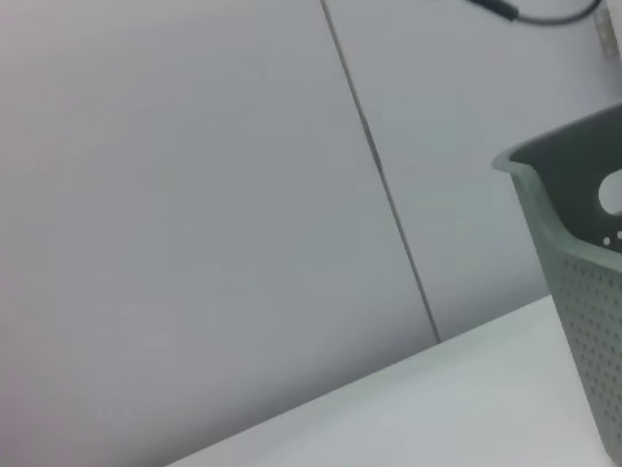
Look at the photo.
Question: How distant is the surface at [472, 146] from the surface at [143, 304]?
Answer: My estimate is 33.3 cm.

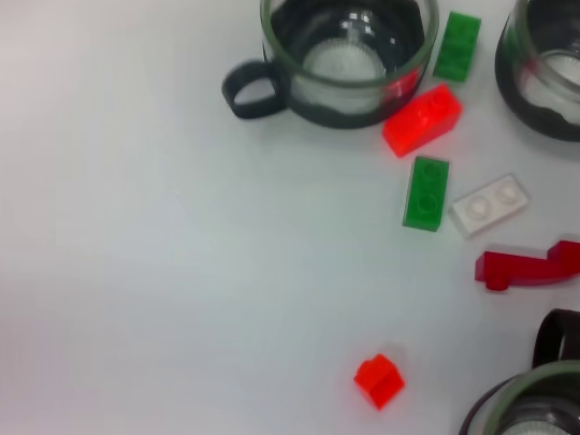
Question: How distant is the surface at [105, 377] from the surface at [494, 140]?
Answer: My estimate is 20.8 cm.

